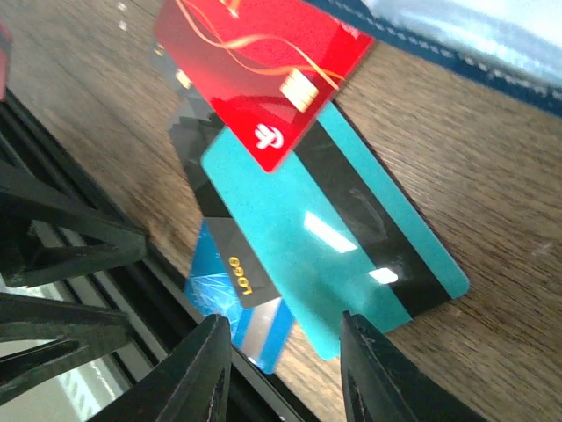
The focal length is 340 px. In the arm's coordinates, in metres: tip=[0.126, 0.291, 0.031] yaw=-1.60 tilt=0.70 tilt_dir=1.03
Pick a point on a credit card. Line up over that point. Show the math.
Credit card: pixel (340, 241)
Where the gripper would land: (321, 311)
Gap right in the image ≈ 0.006 m
Gap up in the image ≈ 0.024 m
Image right, in the arm's axes = (cos(yaw), sin(yaw)) = (cos(-1.60), sin(-1.60)) = (-0.029, -1.000)
Image up, in the arm's axes = (-sin(yaw), cos(yaw)) = (1.000, -0.029)
Move = gap right × image right + gap up × image up = 0.006 × (-0.029, -1.000) + 0.024 × (1.000, -0.029) = (0.024, -0.007) m
New position = tip + move = (0.126, 0.291) + (0.024, -0.007) = (0.150, 0.284) m
Distance to move = √(0.024² + (-0.007)²) = 0.025 m
Lined up before moving (within 0.02 m)? 0.025 ≥ 0.02, so no
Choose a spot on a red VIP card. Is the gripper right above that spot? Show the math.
Red VIP card: pixel (268, 61)
Where the gripper would land: (321, 311)
Gap right in the image ≈ -0.018 m
Gap up in the image ≈ 0.080 m
Image right, in the arm's axes = (cos(yaw), sin(yaw)) = (cos(-1.60), sin(-1.60)) = (-0.029, -1.000)
Image up, in the arm's axes = (-sin(yaw), cos(yaw)) = (1.000, -0.029)
Move = gap right × image right + gap up × image up = -0.018 × (-0.029, -1.000) + 0.080 × (1.000, -0.029) = (0.081, 0.016) m
New position = tip + move = (0.126, 0.291) + (0.081, 0.016) = (0.207, 0.307) m
Distance to move = √(0.081² + 0.016²) = 0.083 m
Lined up (within 0.02 m)? 0.083 ≥ 0.02, so no
